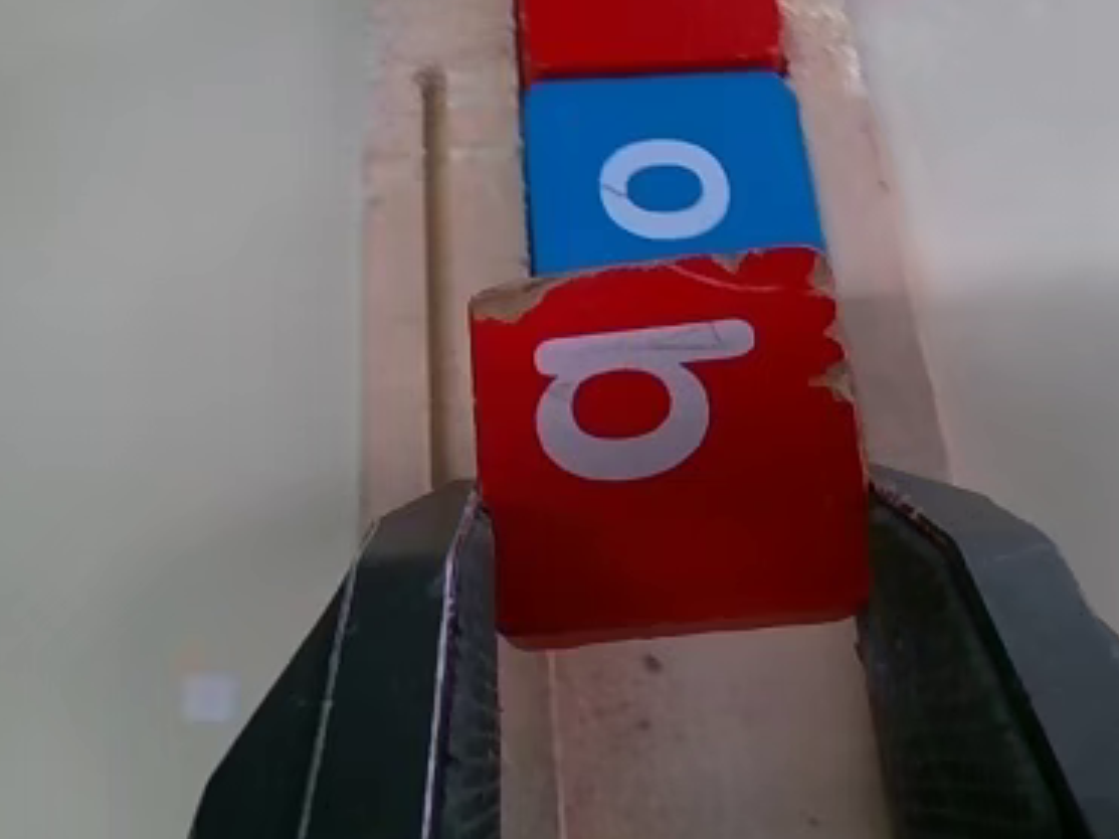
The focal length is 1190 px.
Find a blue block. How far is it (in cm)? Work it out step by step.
Pixel: (649, 167)
Edges: (527, 180), (804, 155)
Apparent size = √((804 - 527)² + (180 - 155)²) = 278 px
Real size ≈ 3.0 cm
Depth = focal length · real size / apparent size = 1190 · 3.0 / 278 = 12.8 cm
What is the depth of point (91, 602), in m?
0.12
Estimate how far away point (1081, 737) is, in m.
0.06
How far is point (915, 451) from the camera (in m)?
0.12
